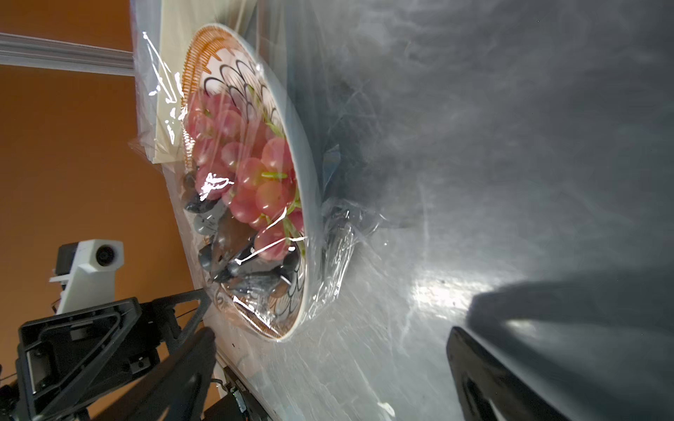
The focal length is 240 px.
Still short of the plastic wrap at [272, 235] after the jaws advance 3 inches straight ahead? Nope
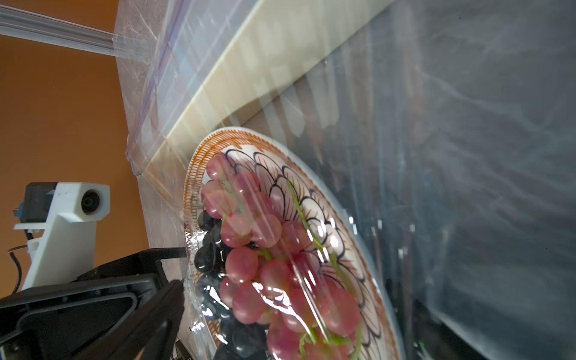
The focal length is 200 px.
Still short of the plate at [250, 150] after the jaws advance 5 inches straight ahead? Nope
